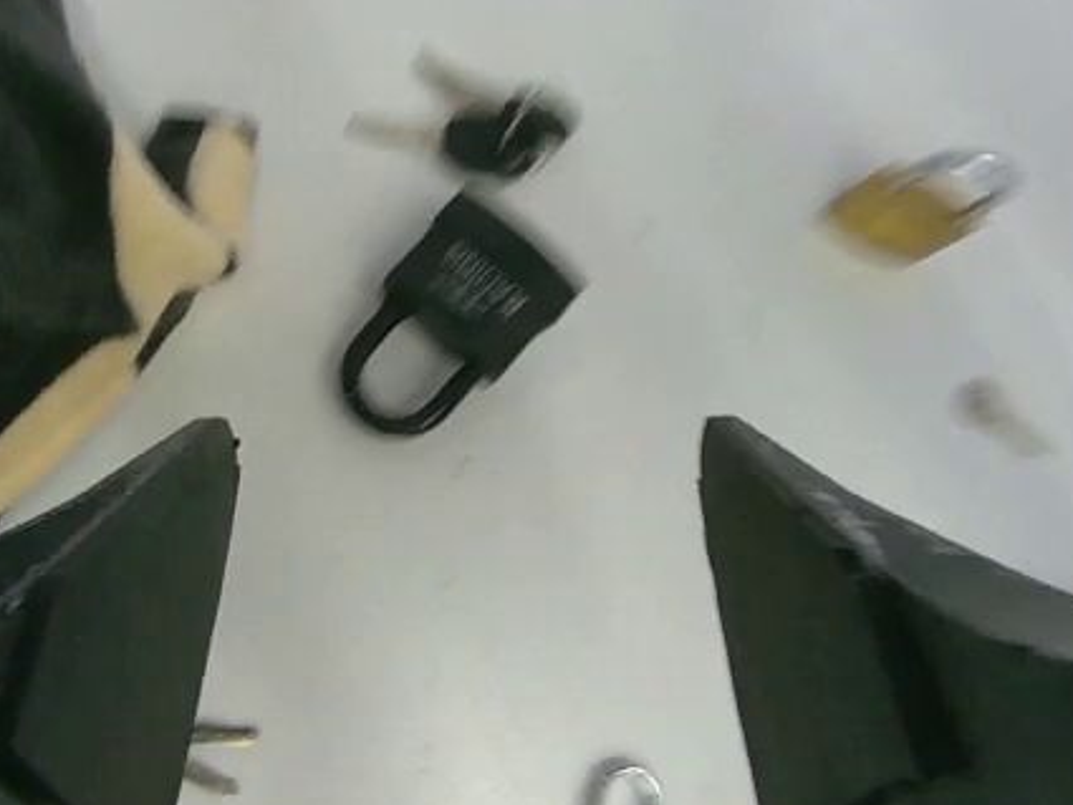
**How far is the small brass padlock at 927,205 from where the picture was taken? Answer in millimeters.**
398 millimeters

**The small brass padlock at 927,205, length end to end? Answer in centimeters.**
7 centimeters

